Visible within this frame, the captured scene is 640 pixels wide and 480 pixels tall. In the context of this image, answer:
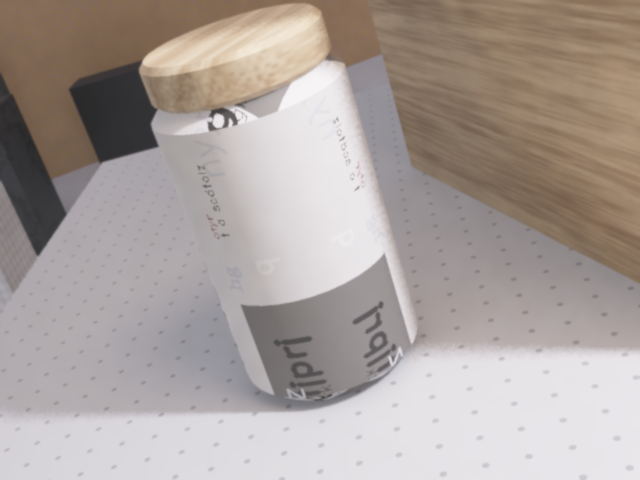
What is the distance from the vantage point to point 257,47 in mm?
261

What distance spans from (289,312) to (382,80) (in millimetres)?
3501

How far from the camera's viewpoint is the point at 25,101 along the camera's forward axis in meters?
3.681

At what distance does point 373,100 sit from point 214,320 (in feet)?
0.866

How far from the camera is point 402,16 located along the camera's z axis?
1.361 feet

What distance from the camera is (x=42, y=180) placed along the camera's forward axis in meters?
3.092

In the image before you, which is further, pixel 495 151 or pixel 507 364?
pixel 495 151

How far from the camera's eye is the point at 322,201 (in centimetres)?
28.0

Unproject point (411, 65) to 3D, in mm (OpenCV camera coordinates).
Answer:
(44, -83, 428)

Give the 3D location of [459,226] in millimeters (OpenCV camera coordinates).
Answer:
(63, -6, 403)

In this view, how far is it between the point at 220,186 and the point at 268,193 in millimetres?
15

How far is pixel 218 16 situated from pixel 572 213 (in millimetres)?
3626

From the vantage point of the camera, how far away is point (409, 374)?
314 millimetres

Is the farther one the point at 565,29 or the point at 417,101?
the point at 417,101

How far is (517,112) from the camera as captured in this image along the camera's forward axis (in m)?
0.353

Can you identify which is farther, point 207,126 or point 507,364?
point 507,364

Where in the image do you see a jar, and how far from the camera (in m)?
(283,200), 0.276 m

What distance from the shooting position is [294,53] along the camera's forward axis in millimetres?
266
